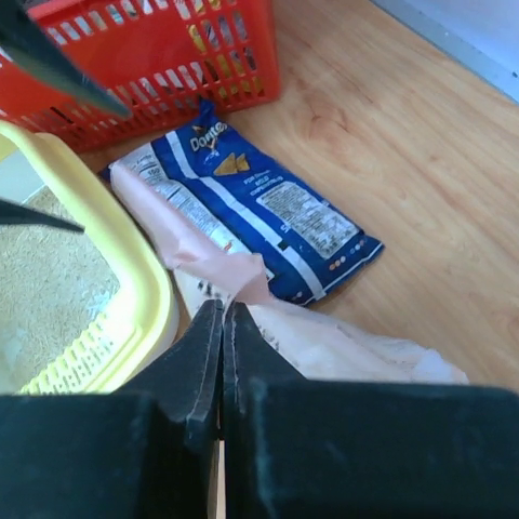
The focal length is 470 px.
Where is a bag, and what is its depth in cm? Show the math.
Location: (248, 202)
Edge pixels: (162, 136), (340, 282)
Apparent size = √((340 - 162)² + (282 - 136)²) = 230 px
Real size ≈ 25.5 cm
Distance = focal length × real size / apparent size = 470 × 25.5 / 230 = 52.1 cm
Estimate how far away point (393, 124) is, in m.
0.51
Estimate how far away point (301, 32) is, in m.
0.60
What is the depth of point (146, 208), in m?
0.50
